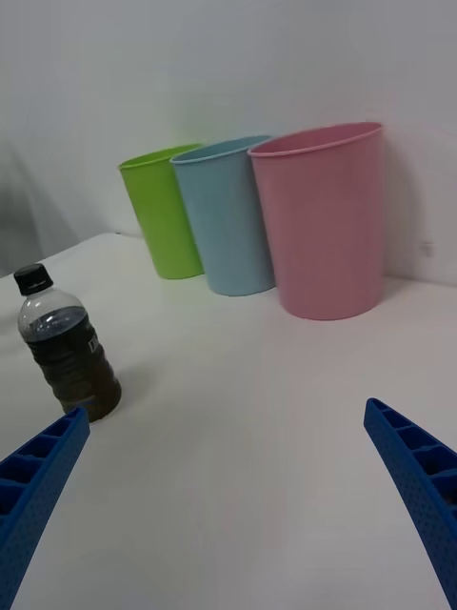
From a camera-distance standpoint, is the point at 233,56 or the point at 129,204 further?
the point at 129,204

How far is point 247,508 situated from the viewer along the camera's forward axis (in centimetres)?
30.0

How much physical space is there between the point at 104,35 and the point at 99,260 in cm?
48.1

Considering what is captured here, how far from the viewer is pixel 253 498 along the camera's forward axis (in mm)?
307

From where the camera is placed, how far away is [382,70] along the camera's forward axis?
1.469 feet

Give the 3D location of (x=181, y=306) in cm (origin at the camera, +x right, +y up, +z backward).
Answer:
(-7.3, 0.3, -63.4)

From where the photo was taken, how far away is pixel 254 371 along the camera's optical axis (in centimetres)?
44.8

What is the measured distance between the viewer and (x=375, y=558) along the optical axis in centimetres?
25.0

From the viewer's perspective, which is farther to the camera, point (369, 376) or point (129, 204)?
point (129, 204)

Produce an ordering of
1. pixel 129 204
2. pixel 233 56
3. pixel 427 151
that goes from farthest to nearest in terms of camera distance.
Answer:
1. pixel 129 204
2. pixel 233 56
3. pixel 427 151

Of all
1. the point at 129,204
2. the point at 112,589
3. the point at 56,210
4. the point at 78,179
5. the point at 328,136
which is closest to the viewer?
the point at 112,589

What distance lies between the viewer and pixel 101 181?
3.408ft

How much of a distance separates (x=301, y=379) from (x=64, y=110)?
0.981 metres

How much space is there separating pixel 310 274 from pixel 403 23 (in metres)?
0.297

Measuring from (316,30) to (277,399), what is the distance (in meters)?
0.465

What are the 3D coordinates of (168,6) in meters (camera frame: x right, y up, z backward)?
(-0.091, 0.496, -0.608)

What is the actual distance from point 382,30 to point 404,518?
504 mm

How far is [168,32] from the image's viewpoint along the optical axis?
63.5 centimetres

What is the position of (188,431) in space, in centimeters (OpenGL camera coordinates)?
(-3.7, -12.7, -38.7)

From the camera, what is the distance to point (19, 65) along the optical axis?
1.037m

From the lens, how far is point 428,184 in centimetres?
47.5

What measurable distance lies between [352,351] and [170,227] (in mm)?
394

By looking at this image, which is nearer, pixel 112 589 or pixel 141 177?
pixel 112 589
